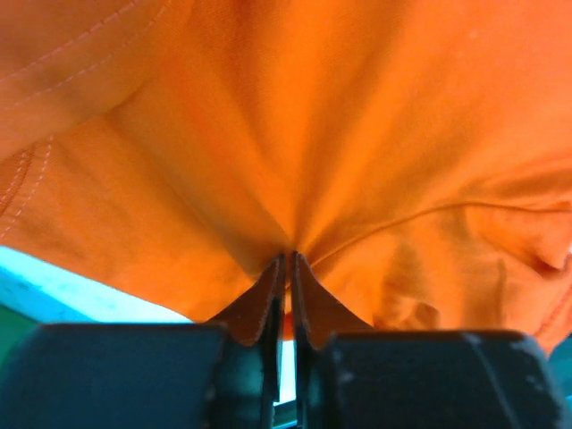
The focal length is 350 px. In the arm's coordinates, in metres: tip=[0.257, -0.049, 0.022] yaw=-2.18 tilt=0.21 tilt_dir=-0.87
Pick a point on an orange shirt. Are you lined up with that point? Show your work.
Orange shirt: pixel (188, 142)
Going straight down, the gripper lands at: (287, 259)
Offset right in the picture ~ -0.031 m
Offset up in the picture ~ 0.056 m
Picture right, in the arm's axes = (cos(yaw), sin(yaw)) = (cos(-2.18), sin(-2.18)) = (-0.572, -0.820)
Picture up, in the arm's axes = (-sin(yaw), cos(yaw)) = (0.820, -0.572)
Move = offset right * picture right + offset up * picture up = -0.031 * (-0.572, -0.820) + 0.056 * (0.820, -0.572) = (0.064, -0.007) m
New position = tip + move = (0.257, -0.049) + (0.064, -0.007) = (0.321, -0.056) m
Distance to move = sqrt(0.064**2 + (-0.007)**2) = 0.064 m
Lined up (within 0.02 m)? 0.064 >= 0.02, so no
